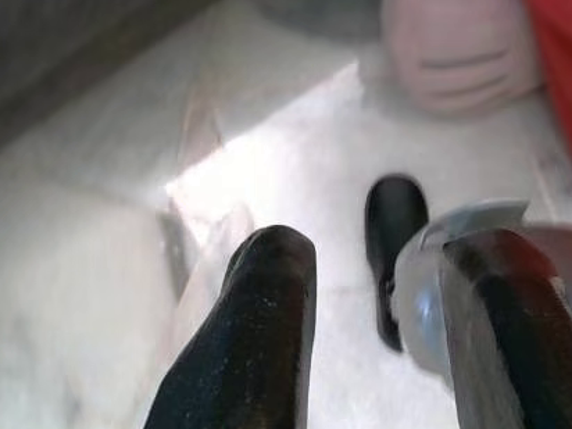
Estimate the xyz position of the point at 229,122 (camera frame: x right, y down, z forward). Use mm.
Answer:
(-63, -105, 654)

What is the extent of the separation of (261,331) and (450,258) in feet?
0.14

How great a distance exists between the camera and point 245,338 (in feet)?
0.22

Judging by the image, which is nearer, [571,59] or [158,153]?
[571,59]

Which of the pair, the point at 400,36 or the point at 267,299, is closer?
the point at 267,299

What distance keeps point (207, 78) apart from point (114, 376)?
1.194ft

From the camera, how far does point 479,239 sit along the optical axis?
0.09 meters

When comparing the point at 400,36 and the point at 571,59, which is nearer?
the point at 571,59

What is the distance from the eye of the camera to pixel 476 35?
438mm

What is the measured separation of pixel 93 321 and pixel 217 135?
0.857 feet

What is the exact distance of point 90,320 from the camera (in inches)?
26.74

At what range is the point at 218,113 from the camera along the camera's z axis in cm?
65.6

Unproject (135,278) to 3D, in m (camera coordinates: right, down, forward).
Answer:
(-0.173, 0.074, 0.671)

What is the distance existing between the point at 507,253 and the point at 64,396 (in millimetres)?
703

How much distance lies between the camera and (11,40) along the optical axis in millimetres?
369

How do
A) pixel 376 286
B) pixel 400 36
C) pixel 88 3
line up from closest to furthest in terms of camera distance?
pixel 88 3 → pixel 400 36 → pixel 376 286

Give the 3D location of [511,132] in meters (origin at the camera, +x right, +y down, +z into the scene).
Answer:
(0.255, -0.092, 0.615)

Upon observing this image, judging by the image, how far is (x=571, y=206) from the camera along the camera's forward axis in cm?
61.1

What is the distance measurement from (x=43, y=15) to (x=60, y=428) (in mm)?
511

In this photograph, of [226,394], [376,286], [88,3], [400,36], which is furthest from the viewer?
[376,286]

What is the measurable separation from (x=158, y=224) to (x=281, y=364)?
24.41 inches

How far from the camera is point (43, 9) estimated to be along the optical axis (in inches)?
13.87

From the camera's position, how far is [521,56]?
47.0 centimetres
